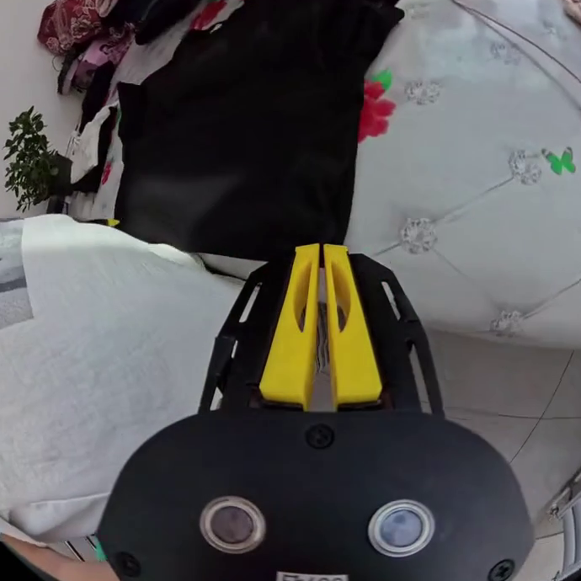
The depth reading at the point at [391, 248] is 0.211 m.
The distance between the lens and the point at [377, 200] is 0.210 m.
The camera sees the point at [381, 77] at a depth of 0.181 m.
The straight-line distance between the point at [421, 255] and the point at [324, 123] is 0.182 m.
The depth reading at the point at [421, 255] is 0.197 m.
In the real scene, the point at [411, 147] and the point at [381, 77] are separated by 0.099 m, point to point.
